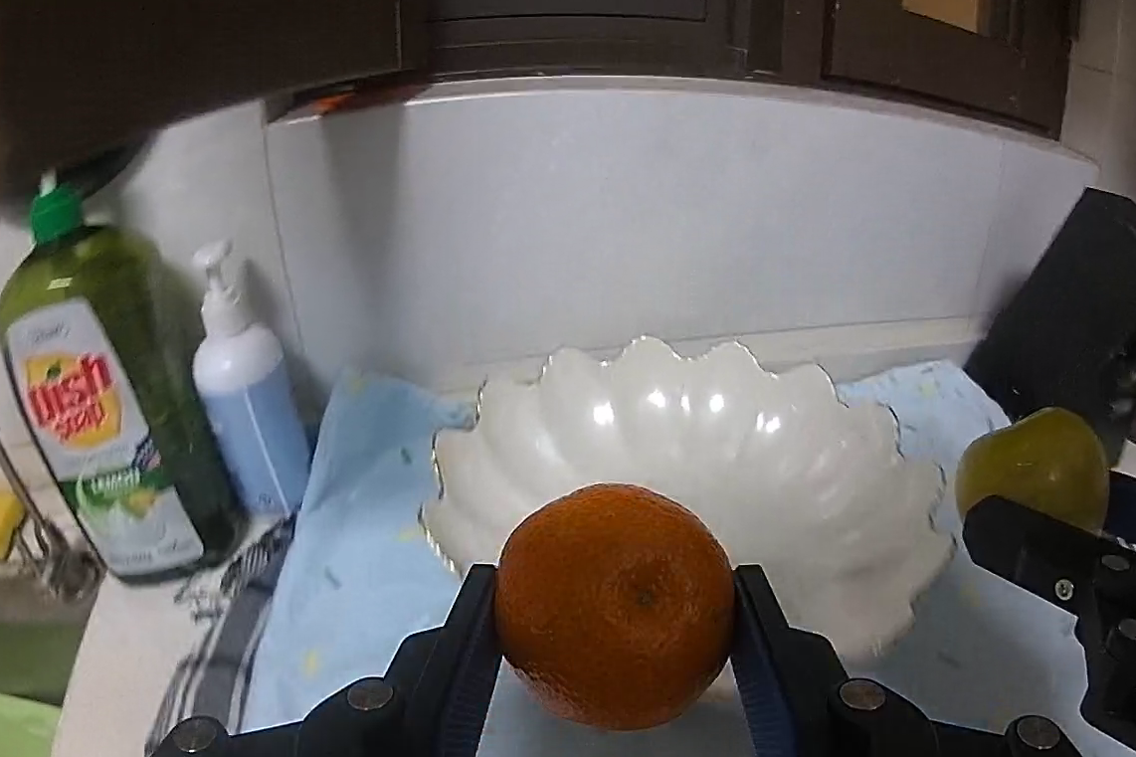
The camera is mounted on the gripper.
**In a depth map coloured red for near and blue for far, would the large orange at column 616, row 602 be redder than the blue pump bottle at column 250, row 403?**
Yes.

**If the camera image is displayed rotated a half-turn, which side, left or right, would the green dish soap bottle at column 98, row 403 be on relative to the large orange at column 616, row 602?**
Right.

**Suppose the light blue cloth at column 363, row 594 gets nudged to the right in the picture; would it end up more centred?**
Yes.

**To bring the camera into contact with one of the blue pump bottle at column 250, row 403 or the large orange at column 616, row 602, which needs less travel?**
The large orange.

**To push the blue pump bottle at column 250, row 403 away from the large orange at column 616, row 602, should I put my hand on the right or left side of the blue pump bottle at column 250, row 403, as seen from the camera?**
Right.

